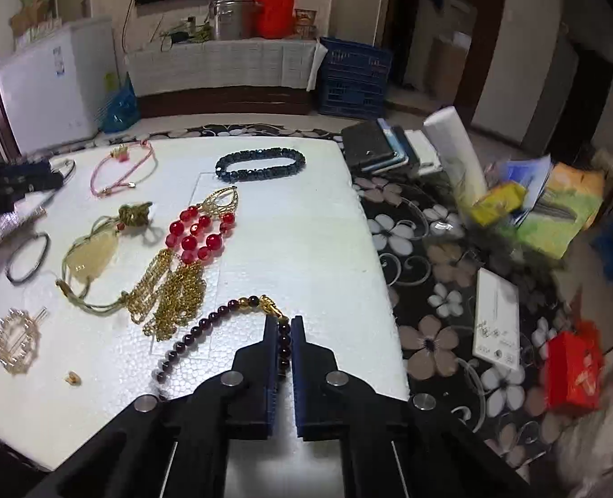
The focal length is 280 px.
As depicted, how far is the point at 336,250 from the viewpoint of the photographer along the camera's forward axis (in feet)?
0.538

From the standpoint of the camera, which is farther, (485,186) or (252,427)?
(485,186)

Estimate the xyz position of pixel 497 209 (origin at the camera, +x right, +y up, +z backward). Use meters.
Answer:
(0.236, 0.050, -0.281)

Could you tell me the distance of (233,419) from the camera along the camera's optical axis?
6.0 centimetres

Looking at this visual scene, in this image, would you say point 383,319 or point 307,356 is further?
point 383,319

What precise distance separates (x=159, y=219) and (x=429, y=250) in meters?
0.286

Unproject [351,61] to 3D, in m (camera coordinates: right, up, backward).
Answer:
(0.292, 1.114, -1.359)

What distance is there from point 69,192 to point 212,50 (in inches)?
58.97

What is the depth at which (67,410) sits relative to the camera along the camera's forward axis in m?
0.076

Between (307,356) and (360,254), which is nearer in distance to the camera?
(307,356)

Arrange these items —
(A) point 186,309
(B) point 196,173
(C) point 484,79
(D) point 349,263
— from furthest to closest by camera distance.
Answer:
1. (C) point 484,79
2. (B) point 196,173
3. (D) point 349,263
4. (A) point 186,309

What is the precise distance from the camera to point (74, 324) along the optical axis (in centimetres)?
10.6

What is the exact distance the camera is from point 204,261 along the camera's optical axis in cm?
14.6

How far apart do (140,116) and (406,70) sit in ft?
9.109

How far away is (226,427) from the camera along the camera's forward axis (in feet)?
0.188

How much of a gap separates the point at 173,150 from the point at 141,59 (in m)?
1.599

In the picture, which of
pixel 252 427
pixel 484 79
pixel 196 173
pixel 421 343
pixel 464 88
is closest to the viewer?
pixel 252 427

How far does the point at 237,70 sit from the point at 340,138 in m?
1.262

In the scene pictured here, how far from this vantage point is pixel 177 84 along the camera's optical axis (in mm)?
1323

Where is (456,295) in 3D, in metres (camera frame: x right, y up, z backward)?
(0.165, -0.049, -0.270)

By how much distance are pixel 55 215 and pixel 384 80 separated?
5.929ft

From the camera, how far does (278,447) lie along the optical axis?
91 mm

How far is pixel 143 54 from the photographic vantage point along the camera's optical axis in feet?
3.627
